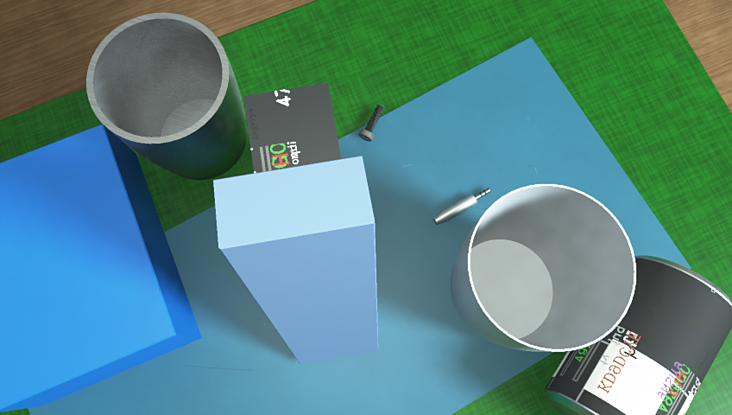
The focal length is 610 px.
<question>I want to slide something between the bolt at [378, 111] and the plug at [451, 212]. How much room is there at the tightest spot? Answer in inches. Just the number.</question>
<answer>2.9</answer>
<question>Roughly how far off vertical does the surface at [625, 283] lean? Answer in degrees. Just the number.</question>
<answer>0</answer>
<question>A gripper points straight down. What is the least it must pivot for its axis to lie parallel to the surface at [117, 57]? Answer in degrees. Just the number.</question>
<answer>1</answer>
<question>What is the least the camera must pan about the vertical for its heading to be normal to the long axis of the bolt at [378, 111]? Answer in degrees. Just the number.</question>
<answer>65</answer>
